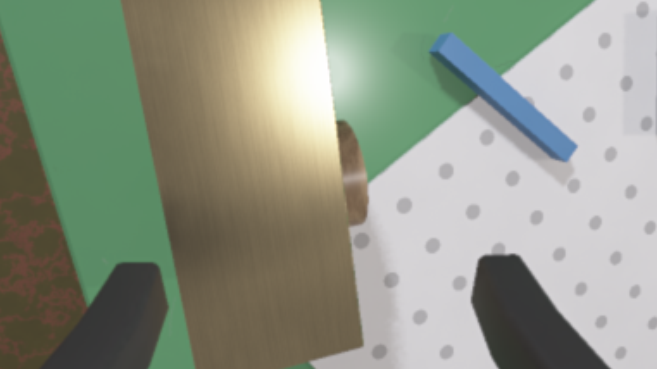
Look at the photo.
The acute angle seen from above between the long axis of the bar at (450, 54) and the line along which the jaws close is 37°.
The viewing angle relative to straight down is 19°.
